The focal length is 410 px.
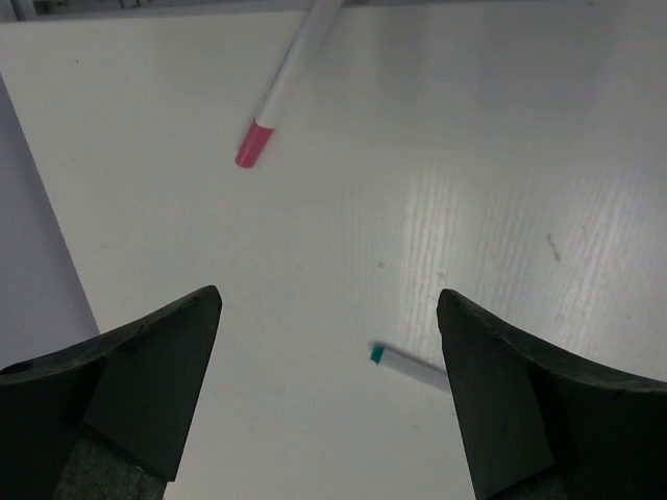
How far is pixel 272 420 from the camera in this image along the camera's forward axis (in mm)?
363

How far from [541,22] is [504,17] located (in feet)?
0.05

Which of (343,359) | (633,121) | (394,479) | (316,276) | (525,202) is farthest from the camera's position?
(394,479)

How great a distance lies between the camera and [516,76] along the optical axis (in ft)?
0.62

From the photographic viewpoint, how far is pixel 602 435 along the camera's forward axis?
0.06 meters

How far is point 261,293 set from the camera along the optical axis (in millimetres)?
295

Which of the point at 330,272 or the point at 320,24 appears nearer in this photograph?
the point at 320,24

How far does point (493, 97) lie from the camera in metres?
0.20

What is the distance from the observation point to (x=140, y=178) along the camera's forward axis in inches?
10.87

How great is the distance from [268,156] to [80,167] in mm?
146

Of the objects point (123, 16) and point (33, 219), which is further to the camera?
point (33, 219)

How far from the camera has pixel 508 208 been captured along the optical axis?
0.719 ft

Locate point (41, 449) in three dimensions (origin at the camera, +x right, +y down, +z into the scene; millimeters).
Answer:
(-48, 32, 64)

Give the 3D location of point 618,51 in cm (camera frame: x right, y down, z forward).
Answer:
(11.9, -8.5, 17.5)

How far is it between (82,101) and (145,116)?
0.152ft

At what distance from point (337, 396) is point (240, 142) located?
20.6cm

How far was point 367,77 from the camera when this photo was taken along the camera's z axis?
8.14 inches

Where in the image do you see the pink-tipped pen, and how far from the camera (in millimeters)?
(287,88), 219 millimeters
